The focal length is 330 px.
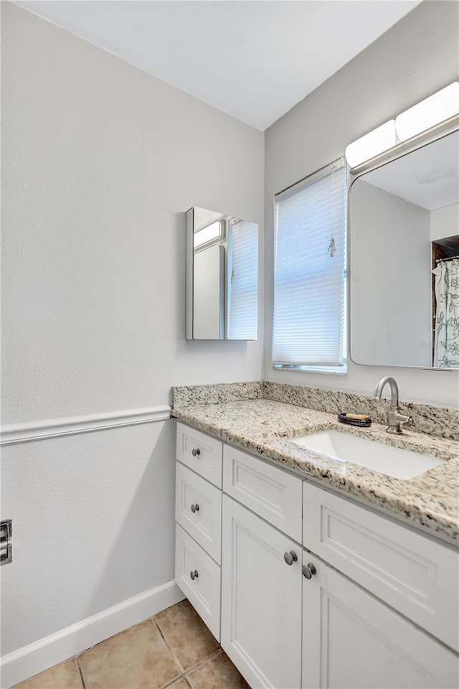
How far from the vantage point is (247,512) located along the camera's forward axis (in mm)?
1103

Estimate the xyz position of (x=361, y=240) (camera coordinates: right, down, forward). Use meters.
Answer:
(0.56, -0.44, 1.40)

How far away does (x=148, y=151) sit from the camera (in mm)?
1494

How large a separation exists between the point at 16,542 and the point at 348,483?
121 cm

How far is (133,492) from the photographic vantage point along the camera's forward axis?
4.80ft

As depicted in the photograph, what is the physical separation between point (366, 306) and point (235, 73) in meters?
1.21

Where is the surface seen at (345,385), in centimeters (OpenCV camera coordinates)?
(52, 18, 146)

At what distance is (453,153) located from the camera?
1.10 meters

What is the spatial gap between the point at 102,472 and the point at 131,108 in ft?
5.18

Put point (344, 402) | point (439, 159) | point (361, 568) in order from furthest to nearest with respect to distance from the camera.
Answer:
point (344, 402), point (439, 159), point (361, 568)

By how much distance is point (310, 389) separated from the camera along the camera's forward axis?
1.59 m

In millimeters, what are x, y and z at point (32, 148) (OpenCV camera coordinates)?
(-732, -729, 1224)

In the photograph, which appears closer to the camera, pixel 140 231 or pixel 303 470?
pixel 303 470

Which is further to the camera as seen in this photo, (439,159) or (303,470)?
(439,159)

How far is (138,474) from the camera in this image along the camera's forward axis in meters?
1.48

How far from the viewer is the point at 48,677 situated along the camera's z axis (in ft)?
3.97

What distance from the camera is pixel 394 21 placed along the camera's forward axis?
4.11ft

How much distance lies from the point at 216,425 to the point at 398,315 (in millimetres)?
807

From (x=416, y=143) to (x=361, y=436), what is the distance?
108cm

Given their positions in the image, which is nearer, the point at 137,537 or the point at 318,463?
the point at 318,463

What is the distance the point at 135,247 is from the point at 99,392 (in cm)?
65

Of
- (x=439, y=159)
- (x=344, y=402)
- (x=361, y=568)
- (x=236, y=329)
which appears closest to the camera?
(x=361, y=568)

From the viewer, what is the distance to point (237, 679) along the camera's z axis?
120cm
